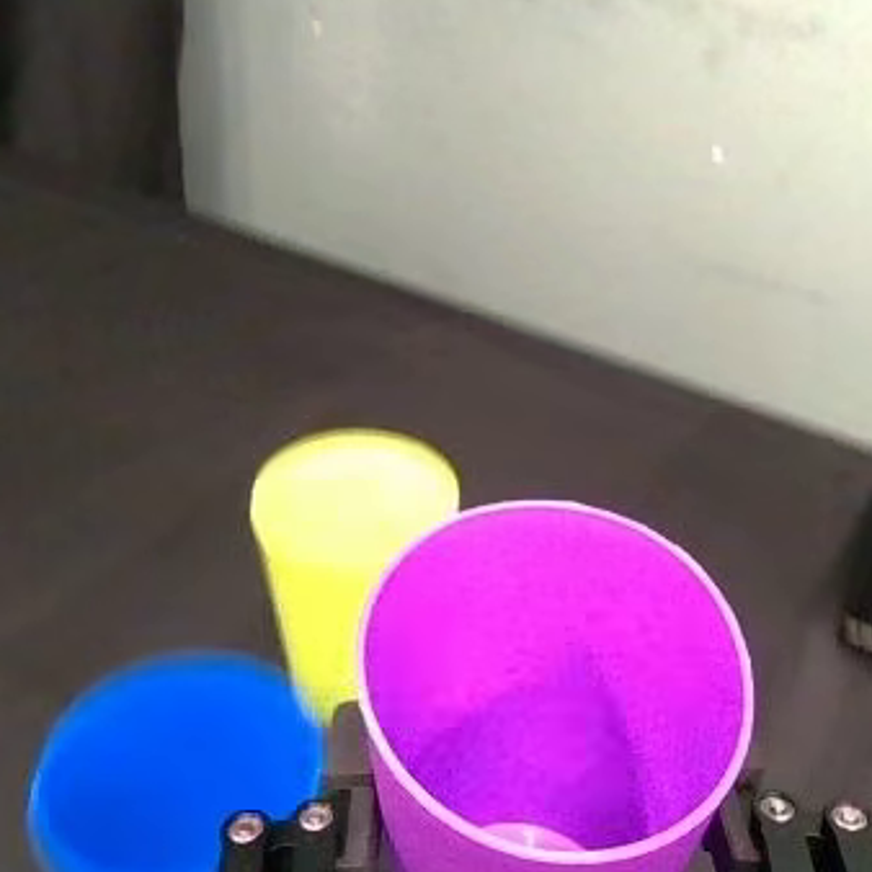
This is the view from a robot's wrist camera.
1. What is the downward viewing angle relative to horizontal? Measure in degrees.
approx. 34 degrees
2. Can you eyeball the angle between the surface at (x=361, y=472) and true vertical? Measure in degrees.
approx. 75 degrees
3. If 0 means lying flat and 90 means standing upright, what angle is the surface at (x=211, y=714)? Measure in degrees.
approx. 84 degrees
